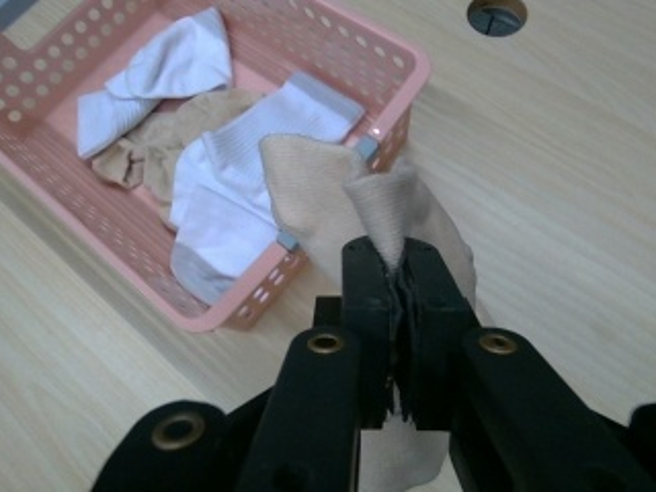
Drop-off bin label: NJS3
Prompt: Which is nearest the camera out of the tan sock near column 365, row 206 and point column 611, row 335?
Response: the tan sock near column 365, row 206

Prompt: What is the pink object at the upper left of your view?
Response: A plastic basket with holes

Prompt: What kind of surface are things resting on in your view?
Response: They are on a light-coloured tabletop with a wood-grain look.

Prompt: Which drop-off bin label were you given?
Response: The drop-off bin label is NJS3.

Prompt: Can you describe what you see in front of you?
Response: A black gripper is holding a beige piece of fabric that looks like a sock. Beside it is a pink plastic basket with white and tan socks inside. Everything is over a pale wood-grain surface with a round hole near the top.

